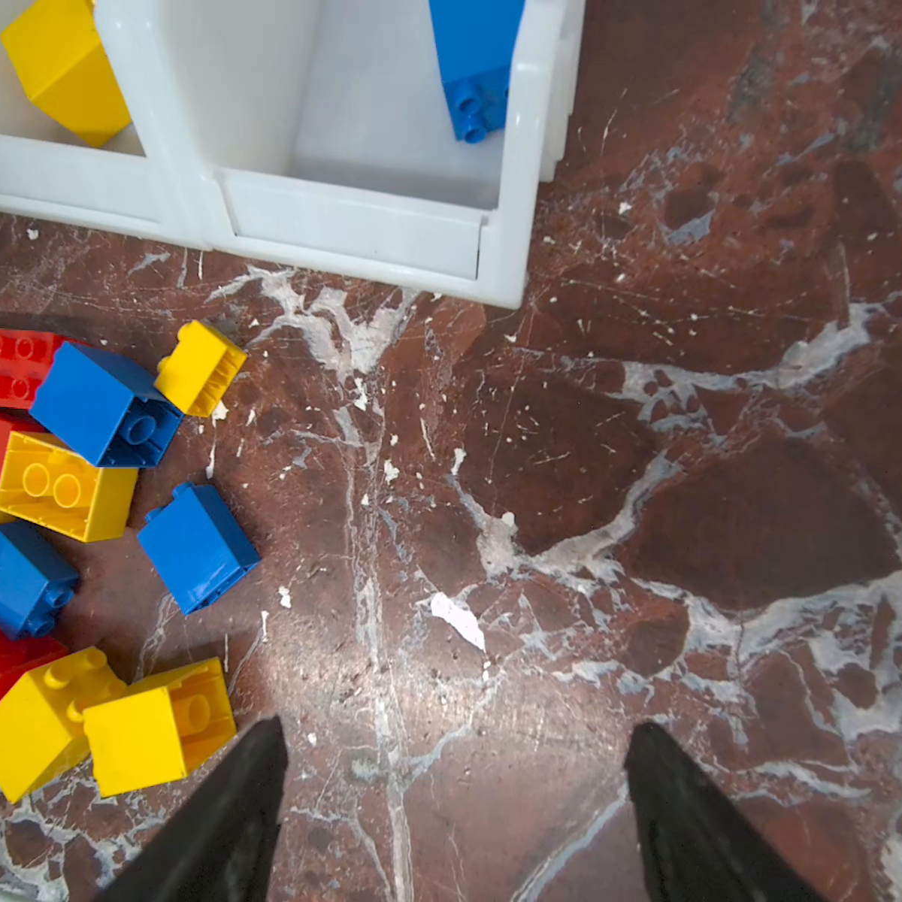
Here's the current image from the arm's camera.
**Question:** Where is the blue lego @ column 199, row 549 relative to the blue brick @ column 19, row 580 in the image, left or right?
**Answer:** right

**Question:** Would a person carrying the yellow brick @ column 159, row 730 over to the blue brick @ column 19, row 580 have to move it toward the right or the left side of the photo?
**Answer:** left

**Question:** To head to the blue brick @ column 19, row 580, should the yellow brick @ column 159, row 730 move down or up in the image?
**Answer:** up

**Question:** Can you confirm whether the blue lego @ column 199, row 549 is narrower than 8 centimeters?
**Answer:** yes

